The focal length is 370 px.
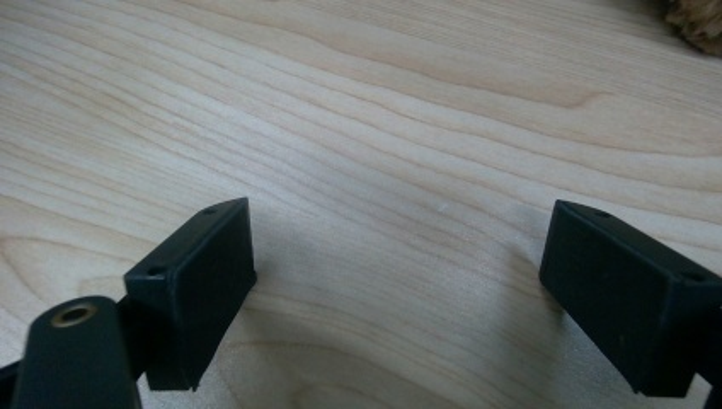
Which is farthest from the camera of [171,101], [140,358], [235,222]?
[171,101]

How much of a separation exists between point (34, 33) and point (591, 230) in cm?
21.0

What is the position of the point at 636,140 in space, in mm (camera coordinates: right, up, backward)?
(92, 21, -123)

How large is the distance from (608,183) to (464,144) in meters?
0.046

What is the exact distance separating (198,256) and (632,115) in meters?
0.144

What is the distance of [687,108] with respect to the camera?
5.07 inches

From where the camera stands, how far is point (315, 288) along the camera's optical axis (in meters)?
0.102

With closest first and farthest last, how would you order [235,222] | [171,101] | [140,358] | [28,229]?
1. [140,358]
2. [235,222]
3. [28,229]
4. [171,101]

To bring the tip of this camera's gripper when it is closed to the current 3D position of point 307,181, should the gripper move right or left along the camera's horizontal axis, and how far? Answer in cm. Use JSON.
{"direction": "left", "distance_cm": 2.6}

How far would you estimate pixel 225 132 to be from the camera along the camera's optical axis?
0.127m

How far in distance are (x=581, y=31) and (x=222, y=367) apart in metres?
0.175

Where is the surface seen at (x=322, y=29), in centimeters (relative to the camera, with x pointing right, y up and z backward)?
(-1.5, 7.1, -15.0)

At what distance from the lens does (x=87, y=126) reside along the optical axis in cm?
12.8

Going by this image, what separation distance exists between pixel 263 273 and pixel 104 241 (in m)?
0.049

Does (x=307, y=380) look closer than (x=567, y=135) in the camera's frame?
Yes

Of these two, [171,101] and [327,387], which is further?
[171,101]

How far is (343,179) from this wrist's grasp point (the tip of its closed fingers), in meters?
0.021

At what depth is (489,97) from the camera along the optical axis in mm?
132

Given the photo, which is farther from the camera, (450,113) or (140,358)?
(450,113)

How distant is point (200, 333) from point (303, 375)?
35 mm

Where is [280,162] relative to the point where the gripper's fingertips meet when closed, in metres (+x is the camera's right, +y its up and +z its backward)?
(-0.035, 0.020, -0.008)

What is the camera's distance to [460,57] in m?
0.142

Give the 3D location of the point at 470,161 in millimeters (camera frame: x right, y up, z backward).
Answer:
(36, 14, -120)

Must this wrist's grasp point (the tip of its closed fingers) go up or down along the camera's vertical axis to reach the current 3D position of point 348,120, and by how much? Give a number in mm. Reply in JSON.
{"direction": "up", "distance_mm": 36}

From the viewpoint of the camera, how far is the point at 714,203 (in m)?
0.112

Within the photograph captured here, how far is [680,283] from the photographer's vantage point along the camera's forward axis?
0.057 metres

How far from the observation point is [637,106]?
129mm
